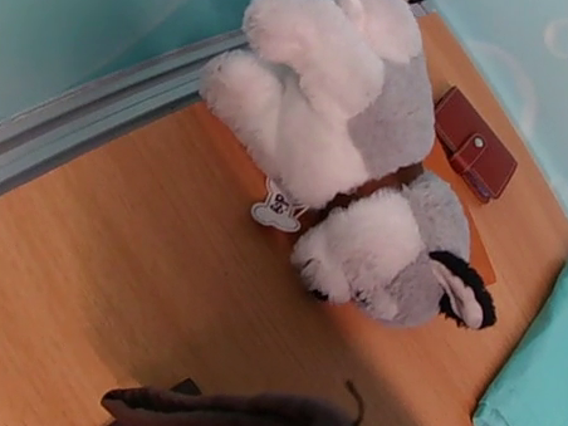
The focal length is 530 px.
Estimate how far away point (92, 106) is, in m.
0.352
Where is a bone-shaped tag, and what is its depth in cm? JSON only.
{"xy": [277, 211], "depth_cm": 36.4}
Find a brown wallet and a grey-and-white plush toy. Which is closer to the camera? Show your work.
Brown wallet: at (483, 161), depth ≈ 49.9 cm
Grey-and-white plush toy: at (326, 103), depth ≈ 30.3 cm
Comparison: 30.3 < 49.9
Answer: grey-and-white plush toy
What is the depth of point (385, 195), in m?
0.316
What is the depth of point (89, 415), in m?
0.251
